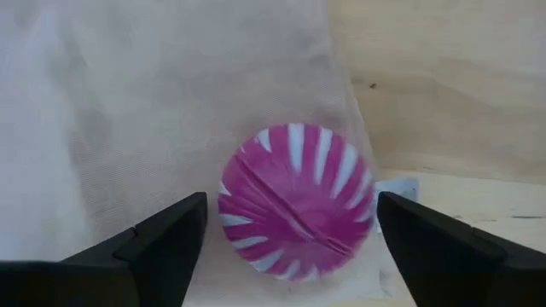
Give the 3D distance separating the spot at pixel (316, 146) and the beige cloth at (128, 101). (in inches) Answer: 3.1 inches
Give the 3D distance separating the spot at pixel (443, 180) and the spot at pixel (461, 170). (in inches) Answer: 0.3 inches
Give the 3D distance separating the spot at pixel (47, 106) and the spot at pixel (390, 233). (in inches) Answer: 5.8 inches
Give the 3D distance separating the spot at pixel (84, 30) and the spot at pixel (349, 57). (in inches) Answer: 3.9 inches
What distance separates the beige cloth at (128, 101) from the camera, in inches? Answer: 4.5 inches
